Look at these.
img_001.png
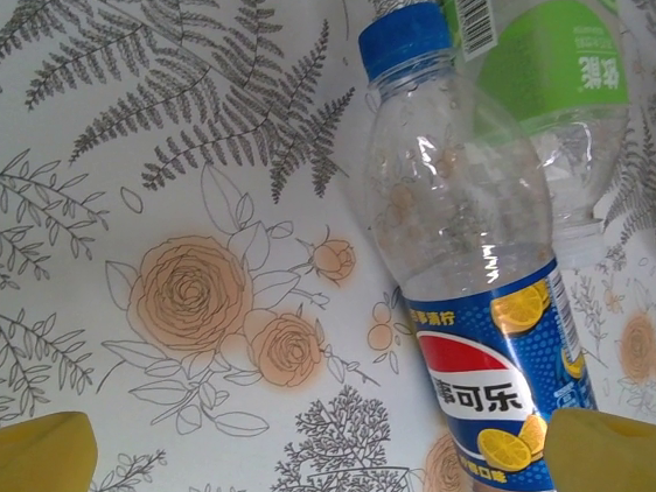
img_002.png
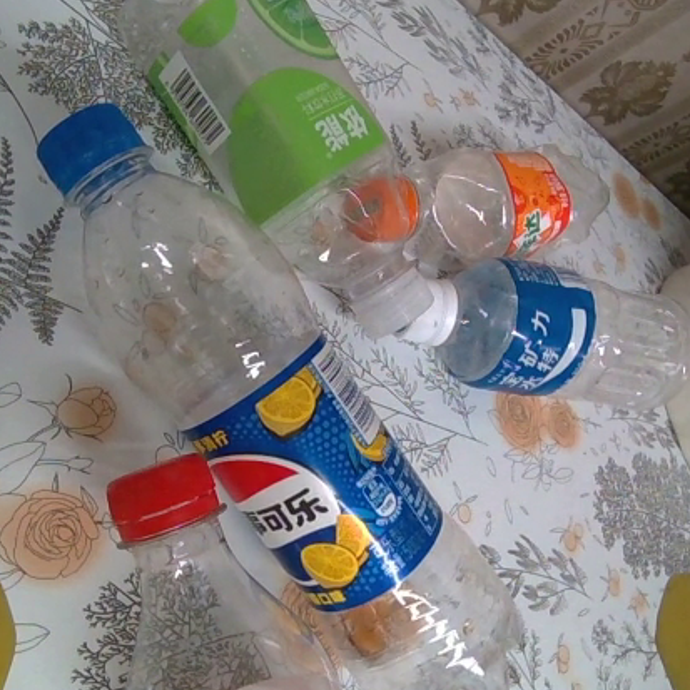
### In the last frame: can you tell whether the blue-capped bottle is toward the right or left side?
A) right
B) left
B)

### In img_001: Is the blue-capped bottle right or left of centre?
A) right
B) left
A)

